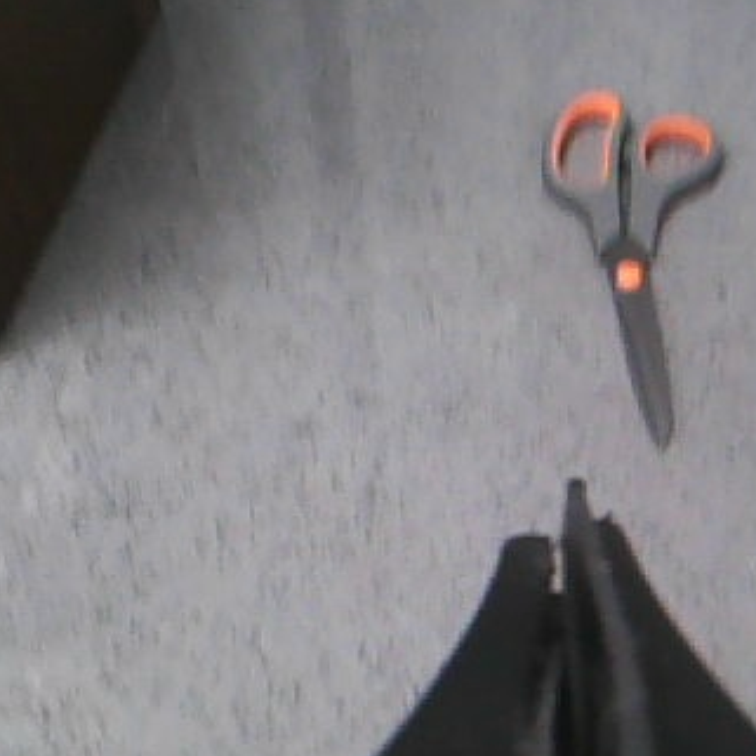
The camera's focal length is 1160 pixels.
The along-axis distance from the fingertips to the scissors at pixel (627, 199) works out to 368 mm.
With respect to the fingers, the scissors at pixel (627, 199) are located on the right.
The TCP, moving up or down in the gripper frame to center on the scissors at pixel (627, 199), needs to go 58 mm down.
